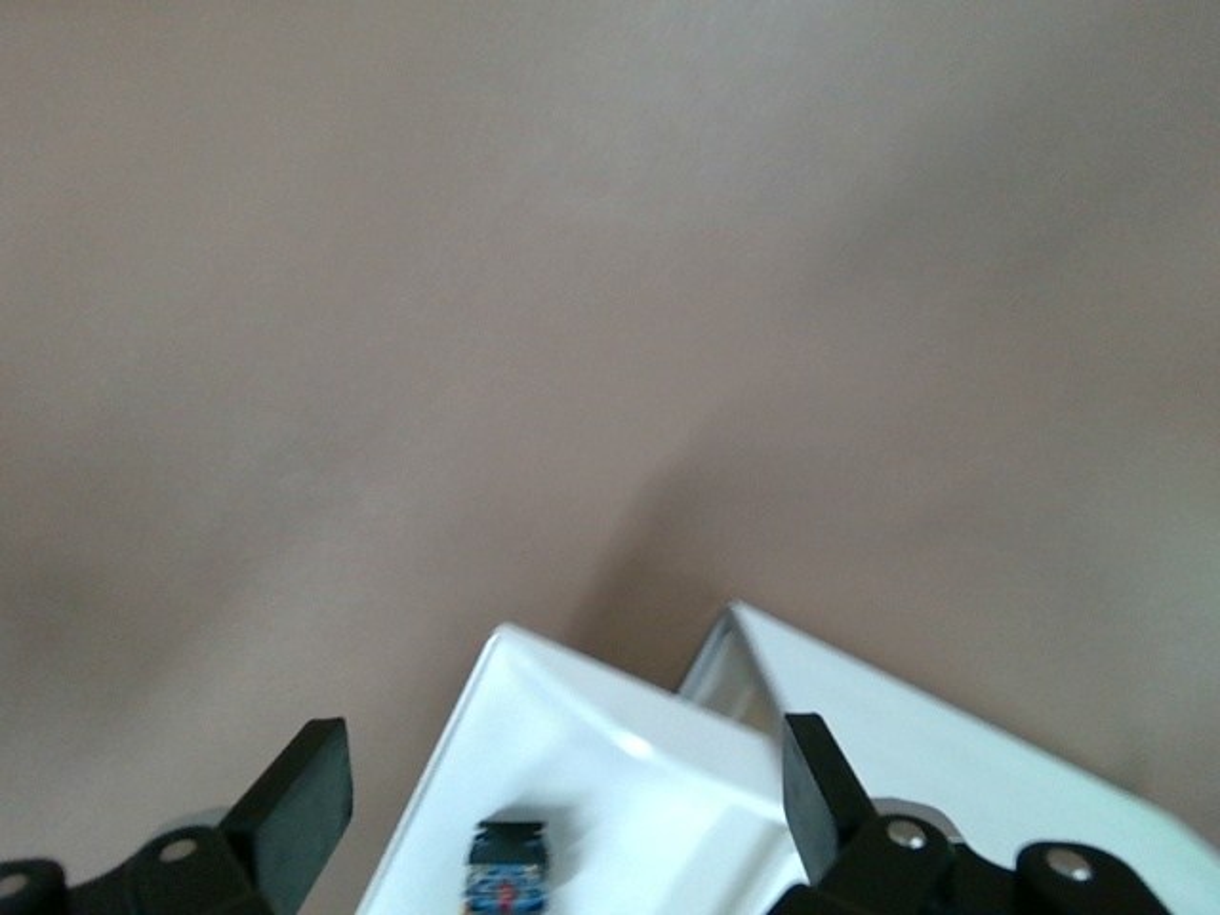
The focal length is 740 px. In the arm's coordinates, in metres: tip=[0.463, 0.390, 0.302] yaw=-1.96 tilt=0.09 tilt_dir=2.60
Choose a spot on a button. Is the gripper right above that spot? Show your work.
Button: pixel (504, 870)
Going straight down, the gripper lands at: (598, 458)
Error right in the image ≈ -0.040 m
Error up in the image ≈ -0.146 m
Image right, in the arm's axes = (cos(yaw), sin(yaw)) = (cos(-1.96), sin(-1.96)) = (-0.379, -0.925)
Image up, in the arm's axes = (-sin(yaw), cos(yaw)) = (0.925, -0.379)
Move = error right × image right + error up × image up = -0.040 × (-0.379, -0.925) + (-0.146) × (0.925, -0.379) = (-0.120, 0.092) m
Target = tip + move = (0.463, 0.390) + (-0.120, 0.092) = (0.343, 0.482) m
Distance to move = √((-0.120)² + 0.092²) = 0.151 m
Lined up (within 0.02 m)? 0.151 ≥ 0.02, so no
